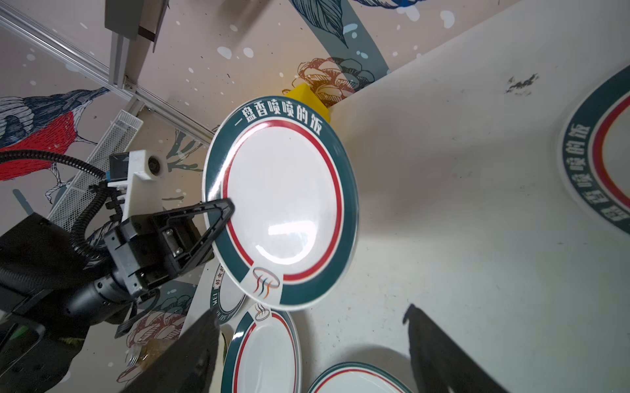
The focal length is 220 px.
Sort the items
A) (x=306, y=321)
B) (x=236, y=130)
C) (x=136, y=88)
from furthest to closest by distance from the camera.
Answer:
(x=136, y=88), (x=306, y=321), (x=236, y=130)

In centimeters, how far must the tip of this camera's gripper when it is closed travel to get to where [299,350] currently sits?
25.8

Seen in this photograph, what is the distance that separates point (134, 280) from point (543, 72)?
467 millimetres

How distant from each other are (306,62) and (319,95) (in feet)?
0.271

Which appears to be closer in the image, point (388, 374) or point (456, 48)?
point (388, 374)

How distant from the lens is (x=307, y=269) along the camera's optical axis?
0.628ft

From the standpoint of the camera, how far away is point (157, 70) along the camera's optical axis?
604mm

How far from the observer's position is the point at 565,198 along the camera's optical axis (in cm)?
19.6

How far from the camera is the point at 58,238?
21.6 centimetres

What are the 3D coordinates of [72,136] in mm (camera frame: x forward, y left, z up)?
(586, 642, 143)

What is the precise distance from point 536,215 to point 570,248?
0.109ft

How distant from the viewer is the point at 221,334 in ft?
1.530

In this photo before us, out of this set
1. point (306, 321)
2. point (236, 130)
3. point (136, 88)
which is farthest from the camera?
point (136, 88)

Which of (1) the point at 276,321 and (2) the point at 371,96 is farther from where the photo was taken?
(2) the point at 371,96

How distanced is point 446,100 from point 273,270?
32.2 centimetres

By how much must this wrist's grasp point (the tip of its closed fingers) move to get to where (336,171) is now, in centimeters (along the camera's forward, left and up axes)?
(7.2, -1.8, 6.6)

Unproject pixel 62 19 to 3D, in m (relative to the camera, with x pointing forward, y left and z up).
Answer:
(0.518, 0.590, 0.384)

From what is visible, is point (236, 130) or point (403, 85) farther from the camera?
point (403, 85)

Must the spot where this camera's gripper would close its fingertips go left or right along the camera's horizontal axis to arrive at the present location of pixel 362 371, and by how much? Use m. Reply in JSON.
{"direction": "right", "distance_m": 0.053}

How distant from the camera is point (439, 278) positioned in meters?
0.239

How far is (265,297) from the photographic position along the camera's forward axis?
0.209m

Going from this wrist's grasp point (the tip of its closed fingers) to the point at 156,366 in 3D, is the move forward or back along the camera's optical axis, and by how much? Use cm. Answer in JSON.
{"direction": "back", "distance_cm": 3.1}

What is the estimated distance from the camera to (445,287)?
23.2 centimetres

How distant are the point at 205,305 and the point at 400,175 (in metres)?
0.581

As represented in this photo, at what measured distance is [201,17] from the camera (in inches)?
17.87

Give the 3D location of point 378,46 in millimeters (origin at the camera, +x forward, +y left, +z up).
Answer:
(420, -123, 262)

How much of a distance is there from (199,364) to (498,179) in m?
0.295
